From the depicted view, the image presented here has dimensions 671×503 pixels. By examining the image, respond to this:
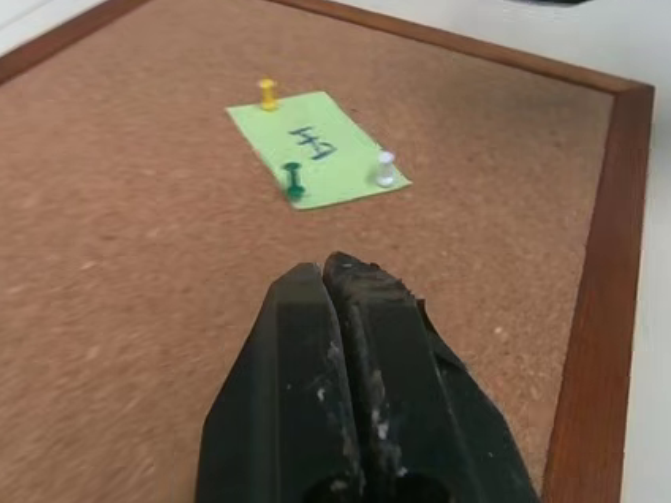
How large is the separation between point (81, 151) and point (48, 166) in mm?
15

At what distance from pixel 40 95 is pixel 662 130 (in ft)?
1.00

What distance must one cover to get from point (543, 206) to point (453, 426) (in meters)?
0.20

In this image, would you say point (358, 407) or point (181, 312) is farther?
point (181, 312)

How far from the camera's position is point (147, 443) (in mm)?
159

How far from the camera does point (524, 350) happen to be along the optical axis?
0.20 m

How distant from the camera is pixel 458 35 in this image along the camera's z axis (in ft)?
1.18

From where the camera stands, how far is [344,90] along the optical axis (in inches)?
11.79

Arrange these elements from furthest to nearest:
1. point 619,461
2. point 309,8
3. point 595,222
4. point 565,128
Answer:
point 309,8 > point 565,128 > point 595,222 > point 619,461

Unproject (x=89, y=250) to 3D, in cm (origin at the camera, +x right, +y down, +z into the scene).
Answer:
(-8.3, 0.0, 20.4)

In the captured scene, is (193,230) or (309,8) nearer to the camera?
(193,230)

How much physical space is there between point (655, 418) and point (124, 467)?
15.7 cm

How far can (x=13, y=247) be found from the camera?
20.0 cm

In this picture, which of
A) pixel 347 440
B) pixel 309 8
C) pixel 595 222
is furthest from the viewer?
pixel 309 8

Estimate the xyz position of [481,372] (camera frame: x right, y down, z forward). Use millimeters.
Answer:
(42, 36, 190)

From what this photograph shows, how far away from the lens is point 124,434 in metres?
0.16

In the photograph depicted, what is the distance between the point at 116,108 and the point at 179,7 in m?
0.12

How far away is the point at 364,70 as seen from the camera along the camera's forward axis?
0.32 meters

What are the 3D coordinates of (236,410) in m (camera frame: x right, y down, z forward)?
(-0.010, 0.017, 0.065)

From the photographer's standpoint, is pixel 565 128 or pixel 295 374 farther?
pixel 565 128

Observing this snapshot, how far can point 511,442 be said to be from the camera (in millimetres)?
67

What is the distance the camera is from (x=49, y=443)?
0.508 ft
